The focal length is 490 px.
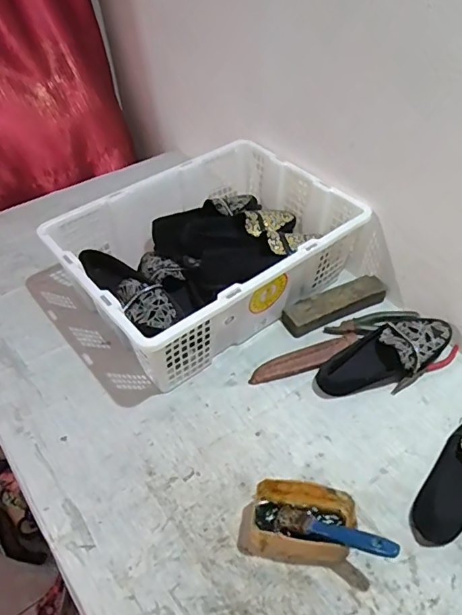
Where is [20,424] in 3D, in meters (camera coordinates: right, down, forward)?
(-0.325, 0.180, 0.762)

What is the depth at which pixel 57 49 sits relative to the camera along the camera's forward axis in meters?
1.23

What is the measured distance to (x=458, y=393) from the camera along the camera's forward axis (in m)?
0.79

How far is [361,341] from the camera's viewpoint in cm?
81.3

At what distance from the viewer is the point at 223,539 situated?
0.64 m

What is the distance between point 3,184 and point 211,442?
0.90 m

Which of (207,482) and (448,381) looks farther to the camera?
(448,381)

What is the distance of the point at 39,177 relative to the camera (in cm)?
129.2

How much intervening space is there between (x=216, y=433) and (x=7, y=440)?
1.030 ft

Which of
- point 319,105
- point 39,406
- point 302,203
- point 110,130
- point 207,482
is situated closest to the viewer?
point 207,482

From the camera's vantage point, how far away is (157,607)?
0.59 m

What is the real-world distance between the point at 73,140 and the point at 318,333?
88.2cm

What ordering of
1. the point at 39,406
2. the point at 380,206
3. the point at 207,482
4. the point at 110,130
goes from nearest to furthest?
the point at 207,482 < the point at 39,406 < the point at 380,206 < the point at 110,130

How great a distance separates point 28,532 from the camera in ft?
4.34

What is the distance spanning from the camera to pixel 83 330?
0.90m

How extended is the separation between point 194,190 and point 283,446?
0.56 m

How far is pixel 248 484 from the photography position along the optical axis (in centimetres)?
69.4

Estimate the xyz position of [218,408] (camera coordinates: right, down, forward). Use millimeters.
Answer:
(-20, 160, 782)

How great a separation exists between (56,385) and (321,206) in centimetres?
57.4

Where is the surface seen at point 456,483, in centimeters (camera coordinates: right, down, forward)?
(31.1, 24.3, 68.1)

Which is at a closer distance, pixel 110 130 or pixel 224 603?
pixel 224 603

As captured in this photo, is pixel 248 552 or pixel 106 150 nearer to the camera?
pixel 248 552

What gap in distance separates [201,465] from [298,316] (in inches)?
12.66
